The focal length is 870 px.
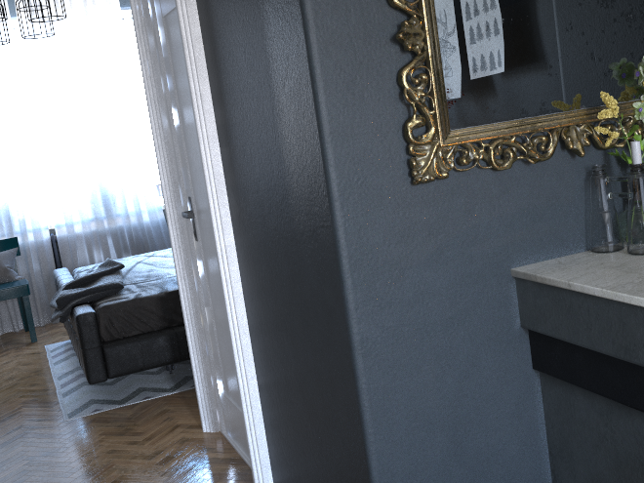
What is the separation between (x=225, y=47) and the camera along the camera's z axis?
2.88 meters

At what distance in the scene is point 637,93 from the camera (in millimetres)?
2503

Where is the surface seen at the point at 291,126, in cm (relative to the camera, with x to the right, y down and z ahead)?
(-9, -32, 241)

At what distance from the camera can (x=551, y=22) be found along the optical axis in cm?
238

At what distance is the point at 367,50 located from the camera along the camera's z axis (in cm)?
222

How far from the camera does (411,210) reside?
2300 mm

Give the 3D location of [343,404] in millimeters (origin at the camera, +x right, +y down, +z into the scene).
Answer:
(62, 455, 2434)

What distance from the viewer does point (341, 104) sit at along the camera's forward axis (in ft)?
7.23

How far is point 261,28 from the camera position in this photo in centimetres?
250

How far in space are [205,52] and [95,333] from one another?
226 cm

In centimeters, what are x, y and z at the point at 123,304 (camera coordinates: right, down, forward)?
(-114, 36, 504)

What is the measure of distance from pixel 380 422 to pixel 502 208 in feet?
2.22

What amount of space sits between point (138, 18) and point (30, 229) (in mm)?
3877

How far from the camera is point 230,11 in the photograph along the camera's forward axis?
2.75m

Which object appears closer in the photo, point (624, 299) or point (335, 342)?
point (624, 299)

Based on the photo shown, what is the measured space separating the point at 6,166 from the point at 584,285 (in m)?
6.14

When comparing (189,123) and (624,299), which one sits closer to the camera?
(624,299)

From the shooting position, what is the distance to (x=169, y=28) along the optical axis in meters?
3.80

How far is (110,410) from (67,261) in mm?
2913

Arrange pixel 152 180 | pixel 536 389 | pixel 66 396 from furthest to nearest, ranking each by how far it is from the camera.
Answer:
1. pixel 152 180
2. pixel 66 396
3. pixel 536 389

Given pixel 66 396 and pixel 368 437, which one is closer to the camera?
pixel 368 437

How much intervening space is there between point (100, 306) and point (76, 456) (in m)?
1.01

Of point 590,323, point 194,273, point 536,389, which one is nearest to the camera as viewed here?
point 590,323
